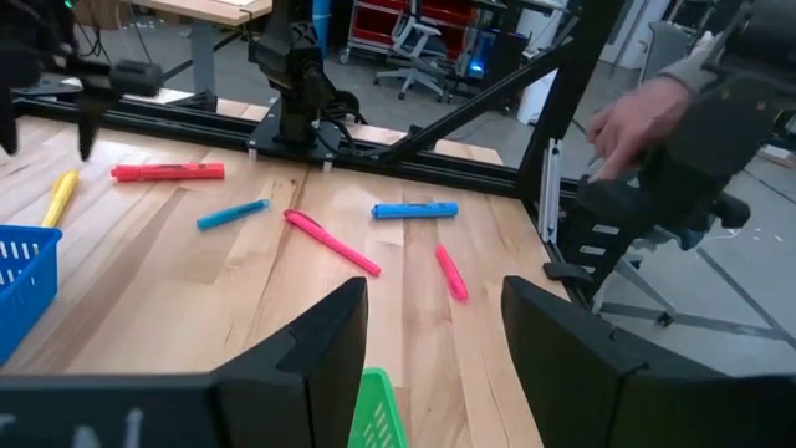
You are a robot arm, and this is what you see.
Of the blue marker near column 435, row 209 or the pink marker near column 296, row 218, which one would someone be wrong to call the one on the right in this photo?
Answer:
the pink marker
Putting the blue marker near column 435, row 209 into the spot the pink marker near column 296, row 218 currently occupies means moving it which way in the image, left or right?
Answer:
left
